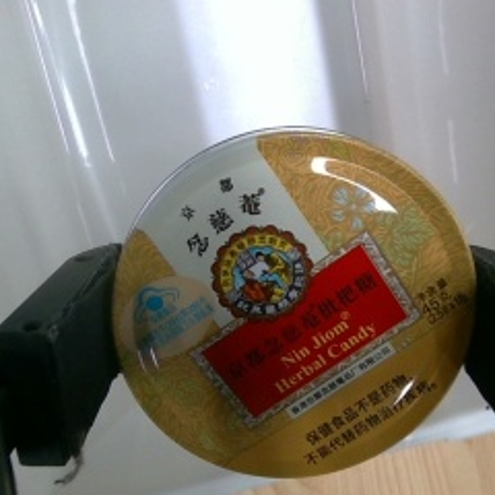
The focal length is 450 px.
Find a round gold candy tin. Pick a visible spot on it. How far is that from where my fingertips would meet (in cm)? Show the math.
Where the fingertips would meet: pixel (286, 273), depth ~ 11.2 cm
Round gold candy tin: pixel (293, 304), depth ~ 7.9 cm
Forward = object depth - fingertip depth = 7.9 - 11.2 = -3.3 cm
Right of the fingertips ~ -0.1 cm
Down from the fingertips ~ 0.3 cm
Total distance = sqrt(forward**2 + right**2 + down**2) = sqrt((-3.3)**2 + (-0.1)**2 + 0.3**2) = 3.3 cm
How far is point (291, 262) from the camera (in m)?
0.077
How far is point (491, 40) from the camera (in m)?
0.219
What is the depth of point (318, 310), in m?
0.079
